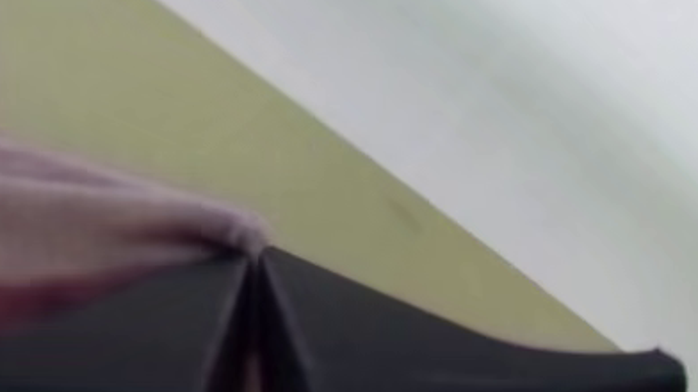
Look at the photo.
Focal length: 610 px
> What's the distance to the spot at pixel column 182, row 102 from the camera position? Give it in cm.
about 41.7cm
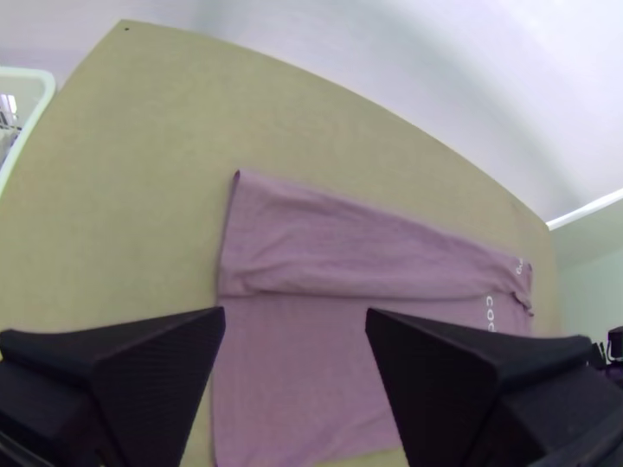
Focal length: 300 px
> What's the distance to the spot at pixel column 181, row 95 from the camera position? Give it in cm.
about 30.2cm
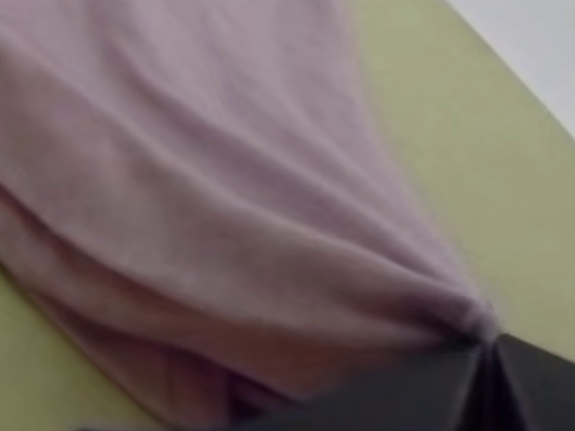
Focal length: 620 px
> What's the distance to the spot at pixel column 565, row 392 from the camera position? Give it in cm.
about 6.2cm
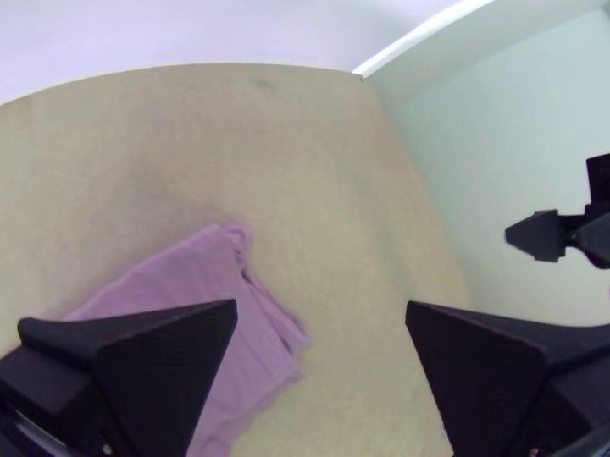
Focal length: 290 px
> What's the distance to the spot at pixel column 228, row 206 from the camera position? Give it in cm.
about 27.0cm
